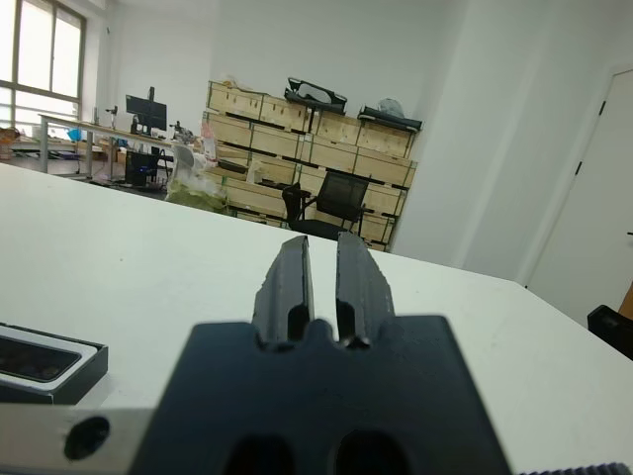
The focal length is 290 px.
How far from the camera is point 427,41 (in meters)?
2.791

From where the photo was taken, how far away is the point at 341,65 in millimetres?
2903

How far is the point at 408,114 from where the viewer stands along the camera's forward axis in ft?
9.613

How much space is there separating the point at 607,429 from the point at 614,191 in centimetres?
251.0

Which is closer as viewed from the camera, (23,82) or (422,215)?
(422,215)

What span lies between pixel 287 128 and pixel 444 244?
187.4 centimetres

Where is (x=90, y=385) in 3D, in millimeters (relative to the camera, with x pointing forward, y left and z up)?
(182, 148, -83)

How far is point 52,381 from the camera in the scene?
0.158m

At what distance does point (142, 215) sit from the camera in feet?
1.908

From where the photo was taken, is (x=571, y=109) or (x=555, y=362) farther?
(x=571, y=109)

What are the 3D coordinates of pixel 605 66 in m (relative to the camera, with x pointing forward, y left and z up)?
(2.211, -2.201, 1.475)

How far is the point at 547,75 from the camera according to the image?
228.8 cm

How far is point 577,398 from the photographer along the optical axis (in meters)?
0.303

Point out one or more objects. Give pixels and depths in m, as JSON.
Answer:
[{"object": "box", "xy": [49, 357], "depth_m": 0.174}]

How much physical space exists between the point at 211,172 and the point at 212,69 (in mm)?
1076

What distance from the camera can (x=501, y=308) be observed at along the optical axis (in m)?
0.548

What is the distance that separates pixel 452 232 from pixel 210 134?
2.517 m

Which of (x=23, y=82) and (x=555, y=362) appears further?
(x=23, y=82)
